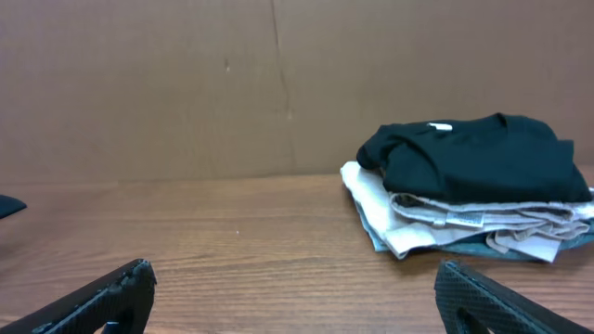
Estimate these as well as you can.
How far is the spot at column 135, row 83 from where the picture was taken? Answer in a sentence.
The image puts the spot at column 135, row 83 at a depth of 59.5cm.

I want to know how far the spot at column 360, row 155 is from the camera. Answer in a sentence.
The distance between the lens and the spot at column 360, row 155 is 46.2cm.

Which one is more in the foreground, the spot at column 115, row 96 or the spot at column 236, row 27? Answer in a sentence.
From the camera's viewpoint, the closer of the spot at column 115, row 96 and the spot at column 236, row 27 is the spot at column 236, row 27.

Determine whether the spot at column 37, row 188 is positioned at a distance of less than 30cm from the camera. Answer yes or no.
no

Please report the distance between the lens and the spot at column 450, row 106. Answer in a sentence.
The spot at column 450, row 106 appears at a camera distance of 55.5cm.

What's the range from the camera to the spot at column 179, row 127? Answer in a sentence.
The image puts the spot at column 179, row 127 at a depth of 63.0cm.

How far is the spot at column 360, row 155 from the spot at column 179, row 127? Answer in a sentence.
The Euclidean distance from the spot at column 360, row 155 to the spot at column 179, row 127 measures 38.7cm.

Any idea how far the spot at column 37, row 188 is from the spot at column 236, row 27? Answer in a sentence.
The actual distance between the spot at column 37, row 188 and the spot at column 236, row 27 is close to 65.7cm.

